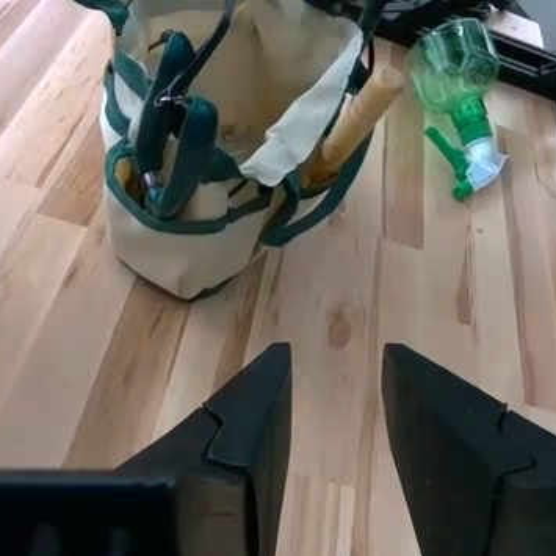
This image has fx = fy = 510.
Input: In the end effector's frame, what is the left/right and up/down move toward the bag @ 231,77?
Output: 59 millimeters to the left and 74 millimeters up.
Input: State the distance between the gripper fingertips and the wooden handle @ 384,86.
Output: 184 millimeters.
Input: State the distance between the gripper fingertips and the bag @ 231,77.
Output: 343 millimeters.
